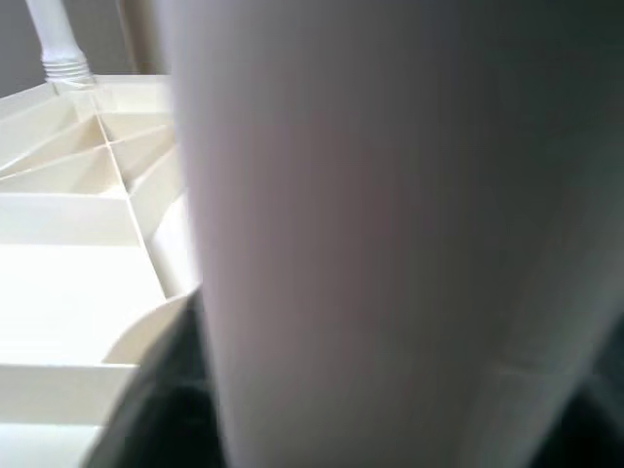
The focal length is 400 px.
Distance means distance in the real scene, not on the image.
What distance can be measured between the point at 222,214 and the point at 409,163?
2.5cm

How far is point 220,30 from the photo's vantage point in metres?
0.044

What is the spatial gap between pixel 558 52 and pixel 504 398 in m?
0.055

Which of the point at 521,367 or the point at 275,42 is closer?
the point at 275,42

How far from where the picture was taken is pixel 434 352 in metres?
0.058

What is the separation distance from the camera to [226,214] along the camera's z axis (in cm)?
5.1

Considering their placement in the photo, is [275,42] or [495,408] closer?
[275,42]

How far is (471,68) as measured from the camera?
38 mm

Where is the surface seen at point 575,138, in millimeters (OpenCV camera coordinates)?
(26, -9, 38)

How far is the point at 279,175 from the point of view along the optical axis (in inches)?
1.75

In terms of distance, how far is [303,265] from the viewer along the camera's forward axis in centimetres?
4.7

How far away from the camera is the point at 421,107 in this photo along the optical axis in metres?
0.039

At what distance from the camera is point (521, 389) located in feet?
0.212

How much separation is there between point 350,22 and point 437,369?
0.167 feet

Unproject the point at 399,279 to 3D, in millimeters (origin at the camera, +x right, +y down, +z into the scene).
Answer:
(10, 6, 46)

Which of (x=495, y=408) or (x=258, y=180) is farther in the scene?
(x=495, y=408)

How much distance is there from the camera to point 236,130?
46 mm

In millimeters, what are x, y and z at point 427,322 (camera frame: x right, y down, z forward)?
(15, 12, 50)

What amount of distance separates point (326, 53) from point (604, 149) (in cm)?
2.9
